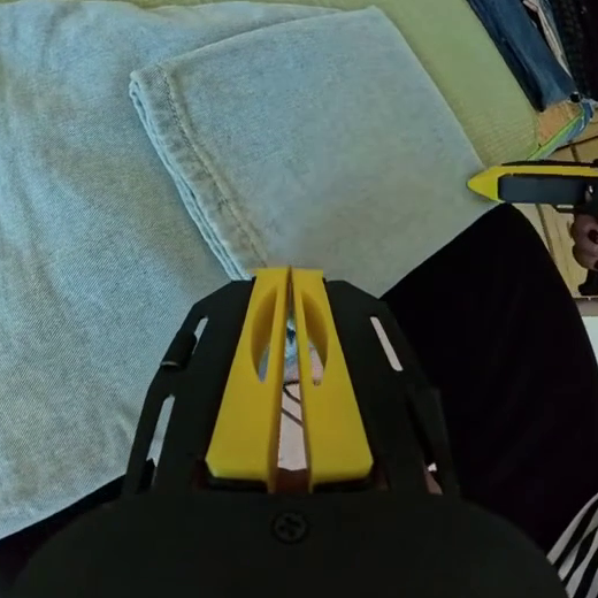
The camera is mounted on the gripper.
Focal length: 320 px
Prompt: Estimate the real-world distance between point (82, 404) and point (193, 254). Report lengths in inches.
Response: 5.4 inches

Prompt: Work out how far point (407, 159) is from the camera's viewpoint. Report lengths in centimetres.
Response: About 30.3 centimetres from the camera.

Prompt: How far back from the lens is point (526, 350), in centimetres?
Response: Maybe 32.5 centimetres.

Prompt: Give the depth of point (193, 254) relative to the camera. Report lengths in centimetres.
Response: 22.8 centimetres or so.

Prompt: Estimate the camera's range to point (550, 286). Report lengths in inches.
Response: About 13.6 inches from the camera.

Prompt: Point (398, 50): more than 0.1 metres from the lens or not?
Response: yes

